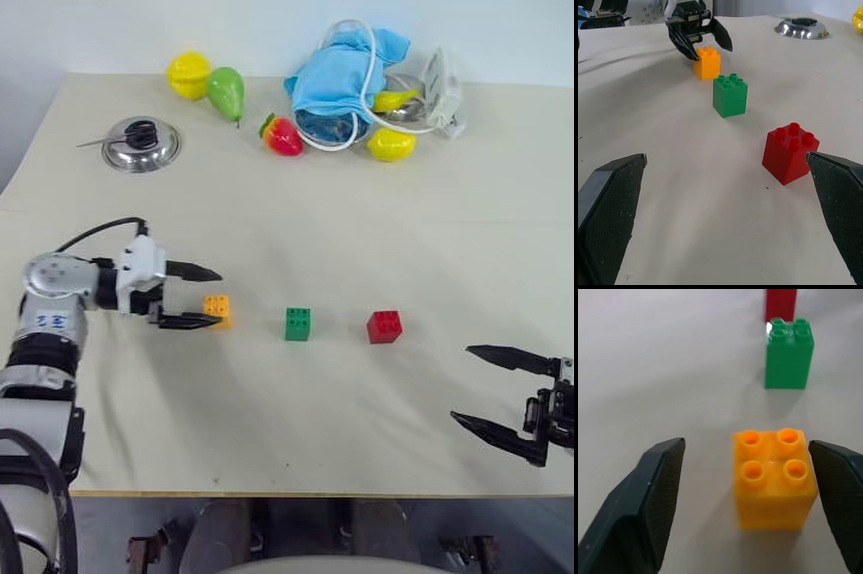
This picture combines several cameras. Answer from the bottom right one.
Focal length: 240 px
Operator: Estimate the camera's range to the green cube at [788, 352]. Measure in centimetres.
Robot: It's 15.9 cm away.
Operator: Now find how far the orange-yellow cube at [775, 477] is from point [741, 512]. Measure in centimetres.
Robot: Best guess: 2.3 cm.
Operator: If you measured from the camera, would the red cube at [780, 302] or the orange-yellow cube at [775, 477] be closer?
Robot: The orange-yellow cube, by the look of it.
